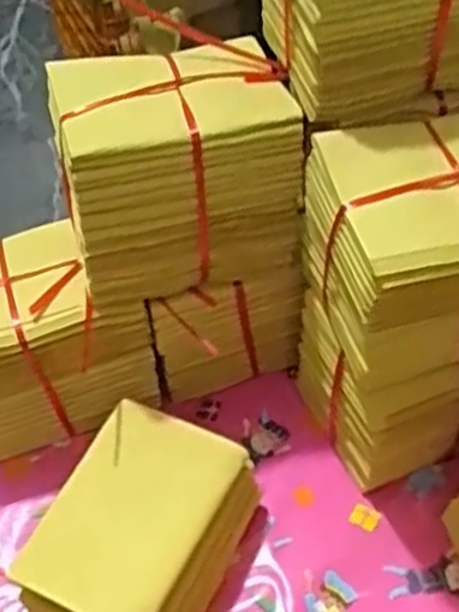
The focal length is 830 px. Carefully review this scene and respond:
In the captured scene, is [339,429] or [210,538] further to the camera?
[339,429]

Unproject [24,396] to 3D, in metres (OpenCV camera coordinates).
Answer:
(-0.164, 0.071, 0.668)

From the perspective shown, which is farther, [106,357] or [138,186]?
[106,357]

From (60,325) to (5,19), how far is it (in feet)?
6.853

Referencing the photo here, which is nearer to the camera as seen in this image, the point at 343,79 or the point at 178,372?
the point at 343,79

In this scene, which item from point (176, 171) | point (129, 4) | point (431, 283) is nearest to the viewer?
point (431, 283)

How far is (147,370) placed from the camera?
2.286ft

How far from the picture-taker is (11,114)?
7.145ft

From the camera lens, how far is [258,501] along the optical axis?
2.221 feet

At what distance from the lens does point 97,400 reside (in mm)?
700

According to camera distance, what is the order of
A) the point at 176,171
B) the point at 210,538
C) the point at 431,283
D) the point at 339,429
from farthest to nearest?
the point at 339,429 → the point at 210,538 → the point at 176,171 → the point at 431,283

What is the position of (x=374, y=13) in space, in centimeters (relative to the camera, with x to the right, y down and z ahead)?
(8.9, -17.8, 49.9)

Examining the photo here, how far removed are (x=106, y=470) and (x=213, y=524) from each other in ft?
0.291

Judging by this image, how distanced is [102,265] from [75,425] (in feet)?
0.578

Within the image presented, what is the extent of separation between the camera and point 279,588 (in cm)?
64.6

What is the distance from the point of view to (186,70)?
0.575 meters

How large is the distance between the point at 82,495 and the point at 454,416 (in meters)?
0.278

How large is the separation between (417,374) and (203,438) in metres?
0.166

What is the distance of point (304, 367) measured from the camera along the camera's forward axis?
2.305 feet

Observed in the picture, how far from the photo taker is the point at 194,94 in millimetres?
570

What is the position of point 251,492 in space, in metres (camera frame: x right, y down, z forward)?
(0.016, 0.137, 0.641)

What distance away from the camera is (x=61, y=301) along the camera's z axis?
2.067 ft

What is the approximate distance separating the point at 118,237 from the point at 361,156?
0.176m
